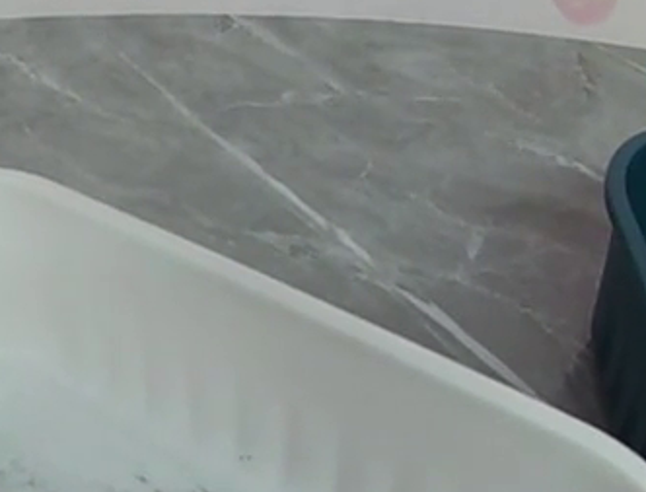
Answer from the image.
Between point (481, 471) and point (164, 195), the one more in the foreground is point (481, 471).
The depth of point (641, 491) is 144 mm.
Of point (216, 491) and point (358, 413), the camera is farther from point (216, 491).
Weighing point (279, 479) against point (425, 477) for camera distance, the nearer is point (425, 477).
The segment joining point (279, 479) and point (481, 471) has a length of 61 mm.
